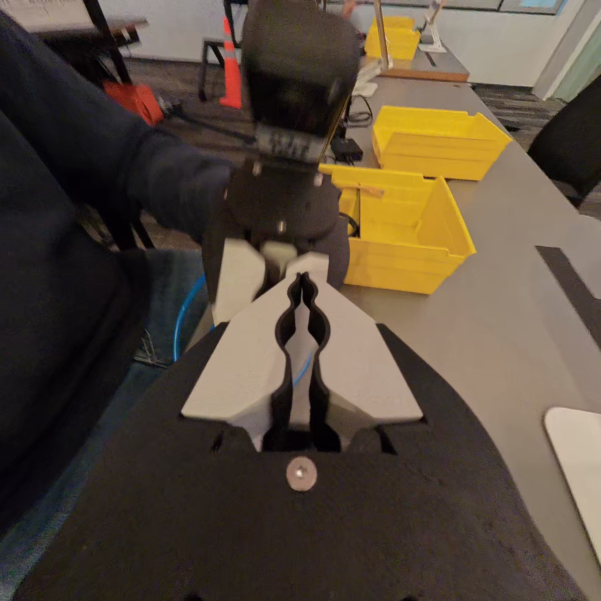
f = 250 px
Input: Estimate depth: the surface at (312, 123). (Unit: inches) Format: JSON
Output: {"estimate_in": 4.6}
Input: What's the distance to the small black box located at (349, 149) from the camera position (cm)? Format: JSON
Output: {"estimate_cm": 72.3}
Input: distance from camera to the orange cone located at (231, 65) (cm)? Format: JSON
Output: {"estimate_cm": 277.6}
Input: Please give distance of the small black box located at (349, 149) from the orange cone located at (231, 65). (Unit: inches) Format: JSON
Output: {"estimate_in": 122.5}
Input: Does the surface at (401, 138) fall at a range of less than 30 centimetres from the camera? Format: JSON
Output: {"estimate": false}
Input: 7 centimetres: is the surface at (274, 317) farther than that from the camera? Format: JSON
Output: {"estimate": true}
